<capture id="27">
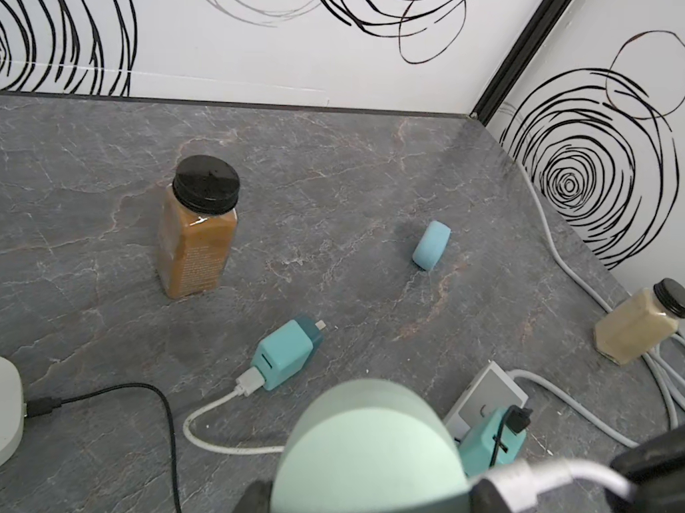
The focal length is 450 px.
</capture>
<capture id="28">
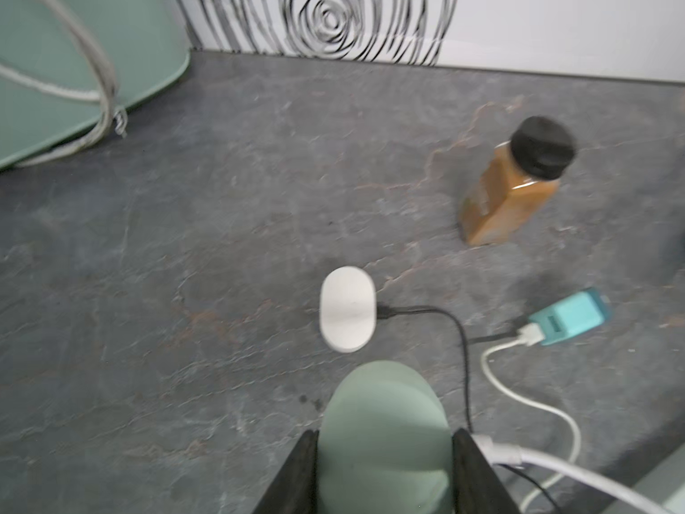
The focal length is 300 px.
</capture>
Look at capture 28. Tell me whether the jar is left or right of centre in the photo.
Right.
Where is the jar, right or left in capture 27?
Left.
